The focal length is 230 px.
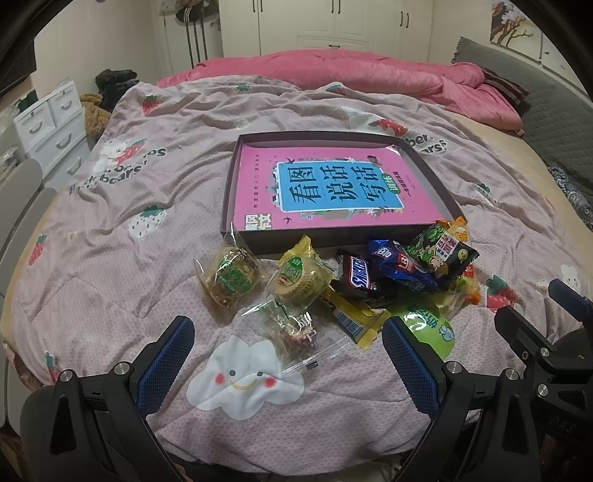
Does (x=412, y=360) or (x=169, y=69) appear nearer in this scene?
(x=412, y=360)

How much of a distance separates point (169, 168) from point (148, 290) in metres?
0.223

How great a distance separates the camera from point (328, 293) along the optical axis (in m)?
0.190

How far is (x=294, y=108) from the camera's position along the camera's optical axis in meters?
0.472

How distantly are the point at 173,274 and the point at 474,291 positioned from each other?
320mm

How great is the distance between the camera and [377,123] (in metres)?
0.432

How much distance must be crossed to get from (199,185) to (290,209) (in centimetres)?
14.3

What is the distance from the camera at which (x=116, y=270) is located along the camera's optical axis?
0.214 m

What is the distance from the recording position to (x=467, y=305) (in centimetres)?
20.0

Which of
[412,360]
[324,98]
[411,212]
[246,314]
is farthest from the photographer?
[324,98]

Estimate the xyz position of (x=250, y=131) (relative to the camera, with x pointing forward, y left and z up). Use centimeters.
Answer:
(41.7, 9.0, 21.7)

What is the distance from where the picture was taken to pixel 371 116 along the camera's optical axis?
436 mm

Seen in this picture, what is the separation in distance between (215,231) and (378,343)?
0.672 ft

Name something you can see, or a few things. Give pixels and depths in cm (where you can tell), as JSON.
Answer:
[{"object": "shallow box", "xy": [442, 183]}, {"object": "pink book", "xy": [333, 191], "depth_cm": 30.8}, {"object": "clear-wrapped sweet", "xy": [295, 334]}]

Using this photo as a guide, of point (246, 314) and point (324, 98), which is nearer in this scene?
point (246, 314)

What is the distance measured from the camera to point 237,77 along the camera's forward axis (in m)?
0.548

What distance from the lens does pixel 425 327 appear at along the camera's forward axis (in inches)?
7.18

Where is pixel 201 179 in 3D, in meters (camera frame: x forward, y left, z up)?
(0.312, 0.138, 0.092)
